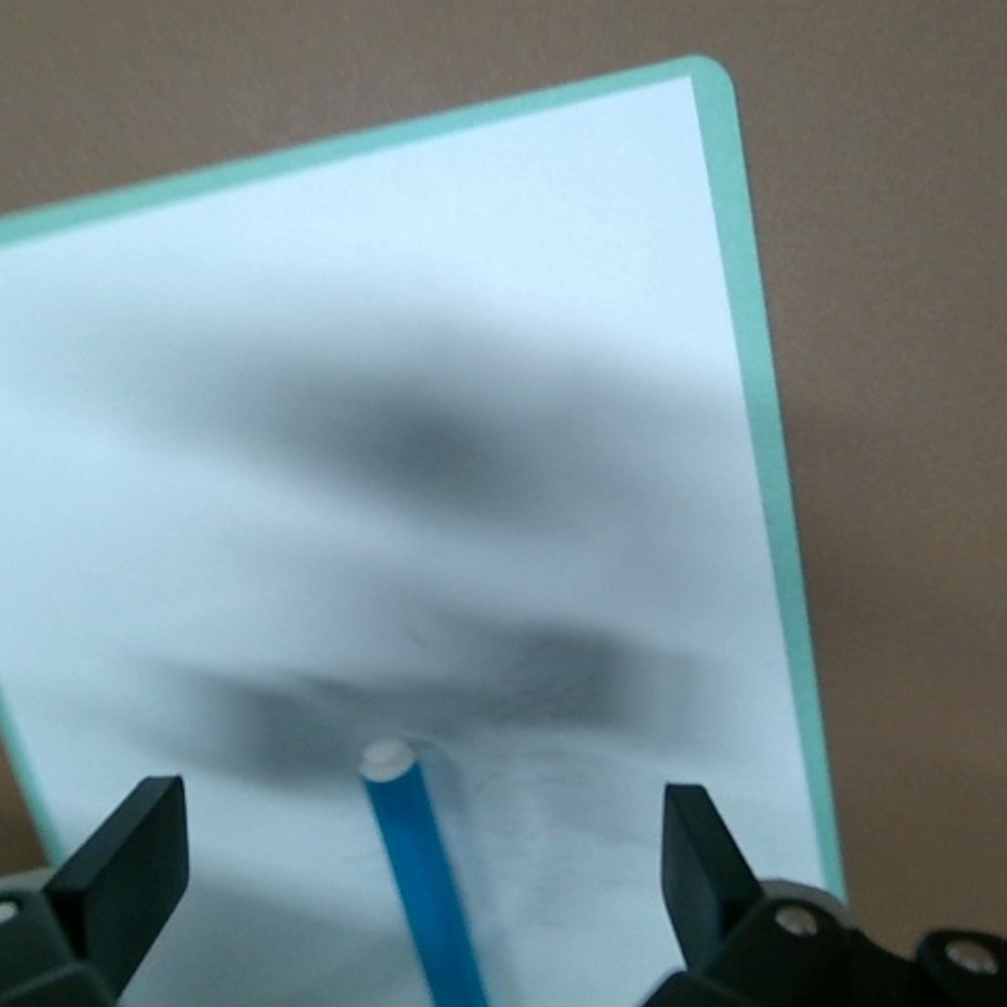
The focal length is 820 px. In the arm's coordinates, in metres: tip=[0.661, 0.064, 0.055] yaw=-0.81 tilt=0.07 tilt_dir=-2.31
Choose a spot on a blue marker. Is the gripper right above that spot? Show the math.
Blue marker: pixel (422, 882)
Going straight down, the gripper lands at: (442, 687)
Error right in the image ≈ -0.007 m
Error up in the image ≈ -0.050 m
Image right, in the arm's axes = (cos(yaw), sin(yaw)) = (cos(-0.81), sin(-0.81)) = (0.689, -0.724)
Image up, in the arm's axes = (-sin(yaw), cos(yaw)) = (0.724, 0.689)
Move = error right * image right + error up * image up = -0.007 * (0.689, -0.724) + (-0.050) * (0.724, 0.689) = (-0.041, -0.029) m
Goal = tip + move = (0.661, 0.064) + (-0.041, -0.029) = (0.620, 0.035) m
Distance to move = sqrt((-0.041)^2 + (-0.029)^2) = 0.050 m
Lined up (within 0.02 m)? 0.050 >= 0.02, so no
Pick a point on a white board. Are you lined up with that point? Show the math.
White board: pixel (334, 420)
Going straight down, the gripper lands at: (442, 687)
Error right in the image ≈ -0.026 m
Error up in the image ≈ 0.073 m
Image right, in the arm's axes = (cos(yaw), sin(yaw)) = (cos(-0.81), sin(-0.81)) = (0.689, -0.724)
Image up, in the arm's axes = (-sin(yaw), cos(yaw)) = (0.724, 0.689)
Move = error right * image right + error up * image up = -0.026 * (0.689, -0.724) + 0.073 * (0.724, 0.689) = (0.035, 0.069) m
Goal = tip + move = (0.661, 0.064) + (0.035, 0.069) = (0.696, 0.133) m
Distance to move = sqrt(0.035^2 + 0.069^2) = 0.077 m
Lined up (within 0.02 m)? 0.077 >= 0.02, so no
